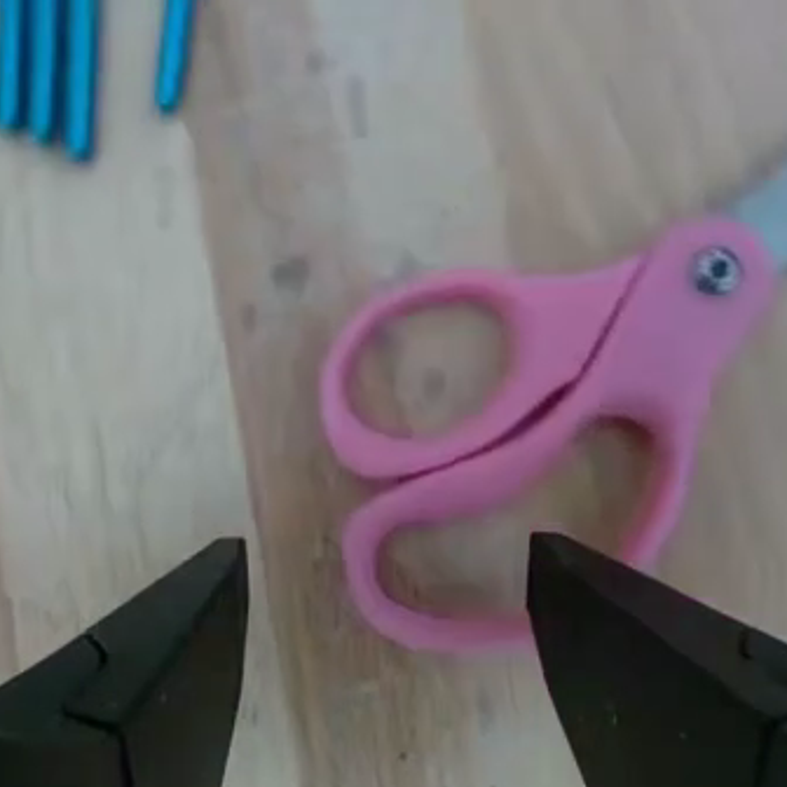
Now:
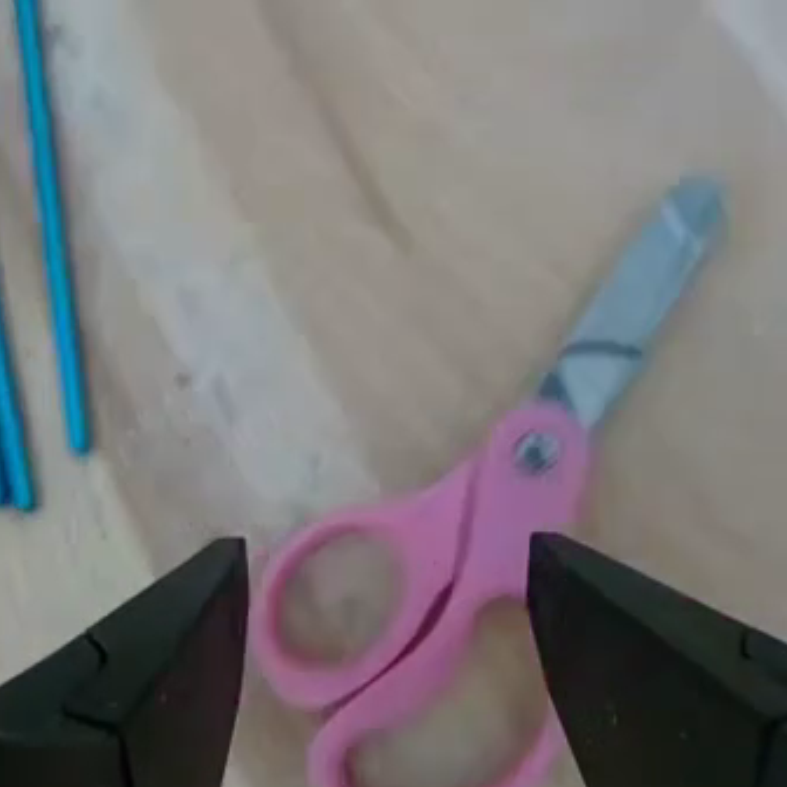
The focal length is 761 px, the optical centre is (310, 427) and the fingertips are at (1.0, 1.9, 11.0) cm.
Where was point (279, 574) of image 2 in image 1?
[360, 331]
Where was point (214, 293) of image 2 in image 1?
out of view
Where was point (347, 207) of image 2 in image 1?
out of view
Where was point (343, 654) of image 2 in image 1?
[413, 432]
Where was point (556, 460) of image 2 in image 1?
[734, 285]
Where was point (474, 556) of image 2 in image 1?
[606, 362]
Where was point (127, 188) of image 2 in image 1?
out of view
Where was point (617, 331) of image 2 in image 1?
out of view
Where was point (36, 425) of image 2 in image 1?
[113, 51]
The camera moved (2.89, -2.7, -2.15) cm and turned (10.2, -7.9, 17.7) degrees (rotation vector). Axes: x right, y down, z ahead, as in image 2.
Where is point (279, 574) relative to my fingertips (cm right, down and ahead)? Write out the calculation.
In image 1: (360, 331)
Lens distortion: small
With the camera's turn undone = (360, 331) rotated by (-10.2, 7.9, -17.7) degrees = (454, 438)
Parallax in x = 454 - 279 = 175 px
Pixels from centre = 454 - 310 = 144 px
Depth = (focal length * move right - pixels from centre * move ahead) / parallax = (761 * 2.89 - 144 * (-2.15)) / 175 = (2199.29 - (-309.6)) / 175 = 2508.89 / 175 = 14.3 cm
Right of the camera = (x - centre x) * depth / focal length = (279 - 310) * 14.3 / 761 = -0.6 cm
Down from the camera = (y - centre y) * depth / focal length = (574 - 427) * 14.3 / 761 = 2.8 cm
Offset = (right, down, depth) - fingertips = (-0.6, 2.8, 14.3) - (1.0, 1.9, 11.0) = (-1.6, 0.9, 3.3) cm
Is that point where the fingertips would close? no
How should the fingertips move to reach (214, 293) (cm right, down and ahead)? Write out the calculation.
In image 1: out of view, so can't triangulate
Estimated depth ~ 15.1 cm
Right of the camera = (x - centre x) * depth / focal length = (214 - 310) * 15.1 / 761 = -1.9 cm
Down from the camera = (y - centre y) * depth / focal length = (293 - 427) * 15.1 / 761 = -2.7 cm
Offset = (right, down, depth) - fingertips = (-1.9, -2.7, 15.1) - (1.0, 1.9, 11.0) = (-2.9, -4.6, 4.1) cm
Is that point where the fingertips would close? no
